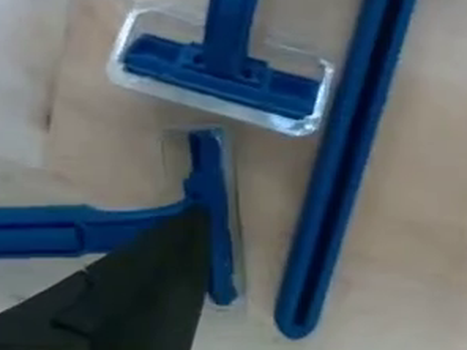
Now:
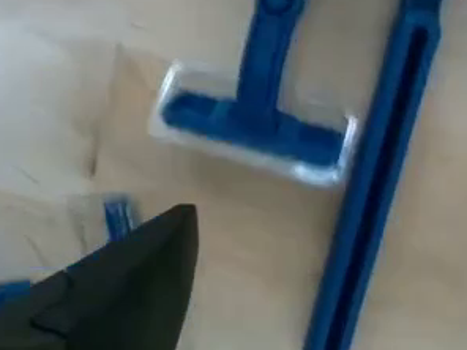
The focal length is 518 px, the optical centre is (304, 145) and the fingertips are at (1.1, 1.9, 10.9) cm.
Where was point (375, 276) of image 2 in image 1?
[349, 234]
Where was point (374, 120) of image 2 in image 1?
[352, 69]
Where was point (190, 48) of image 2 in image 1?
out of view
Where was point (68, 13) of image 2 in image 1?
out of view
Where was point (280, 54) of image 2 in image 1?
out of view
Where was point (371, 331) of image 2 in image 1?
[343, 289]
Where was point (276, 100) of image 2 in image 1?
[247, 45]
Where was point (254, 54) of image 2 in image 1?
out of view
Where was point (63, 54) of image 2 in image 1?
out of view
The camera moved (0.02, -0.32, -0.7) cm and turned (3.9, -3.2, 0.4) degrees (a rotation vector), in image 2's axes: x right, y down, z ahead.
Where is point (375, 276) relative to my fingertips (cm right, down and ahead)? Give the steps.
Match in image 1: (349, 234)
Lens distortion: small
Corrected for the turn = (349, 234) rotated by (-3.9, 3.2, -0.4) degrees = (380, 271)
Disparity in x = 380 - 375 = 5 px, too small to triangulate
Depth: about 12.3 cm
Right of the camera = (x - centre x) * depth / focal length = (375 - 304) * 12.3 / 518 = 1.7 cm
Down from the camera = (y - centre y) * depth / focal length = (276 - 145) * 12.3 / 518 = 3.1 cm
Offset = (right, down, depth) - fingertips = (1.7, 3.1, 12.3) - (1.1, 1.9, 10.9) = (0.6, 1.2, 1.4) cm
Between the fingers? maybe
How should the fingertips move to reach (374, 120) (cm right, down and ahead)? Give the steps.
Match in image 1: (352, 69)
Lens distortion: small
Corrected for the turn = (352, 69) rotated by (-3.9, 3.2, -0.4) degrees = (380, 104)
Disparity in y = 104 - 120 = -16 px
Pixels from centre = 104 - 145 = -41 px
Depth = (focal length * move down - pixels from centre * move ahead) / disparity = (518 * (-0.32) - (-41) * (-0.7)) / (-16) = (-165.76 - 28.7) / (-16) = -194.46 / (-16) = 12.2 cm
Right of the camera = (x - centre x) * depth / focal length = (374 - 304) * 12.2 / 518 = 1.6 cm
Down from the camera = (y - centre y) * depth / focal length = (120 - 145) * 12.2 / 518 = -0.6 cm
Offset = (right, down, depth) - fingertips = (1.6, -0.6, 12.2) - (1.1, 1.9, 10.9) = (0.5, -2.5, 1.3) cm
Between the fingers? no
